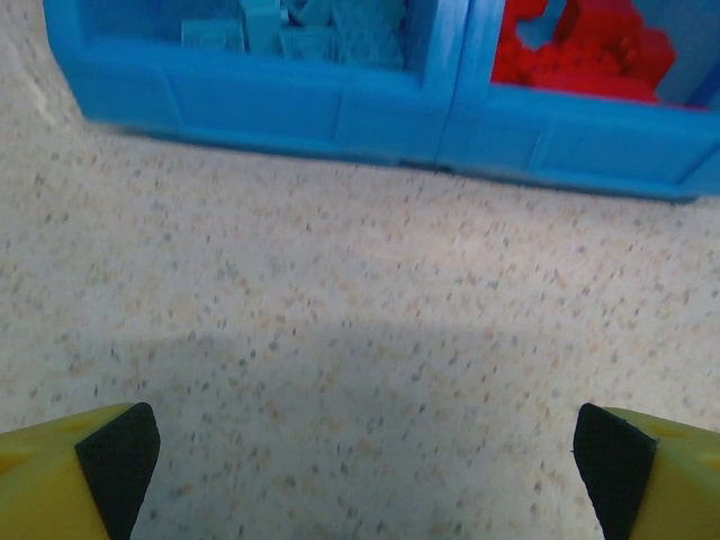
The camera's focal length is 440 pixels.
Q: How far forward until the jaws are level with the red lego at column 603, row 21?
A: 23.9 cm
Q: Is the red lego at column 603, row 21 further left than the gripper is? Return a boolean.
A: false
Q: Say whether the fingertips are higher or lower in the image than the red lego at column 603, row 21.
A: lower
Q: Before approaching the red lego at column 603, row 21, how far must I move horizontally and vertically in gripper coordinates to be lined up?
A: 14.3 cm to the right and 8.7 cm up
